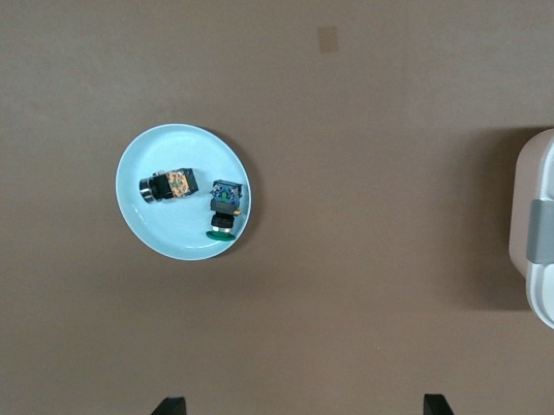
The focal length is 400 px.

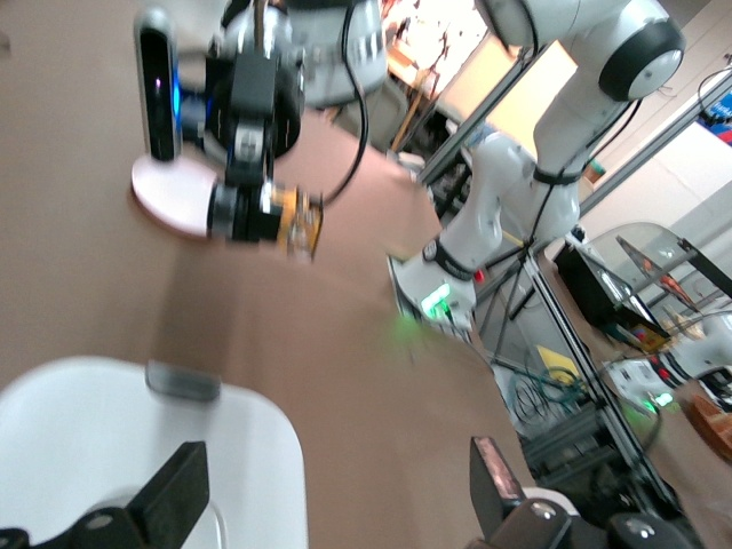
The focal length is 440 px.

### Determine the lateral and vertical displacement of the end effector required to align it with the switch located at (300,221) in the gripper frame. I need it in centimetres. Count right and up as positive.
-4.7, 9.2

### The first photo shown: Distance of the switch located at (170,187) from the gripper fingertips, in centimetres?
43.6

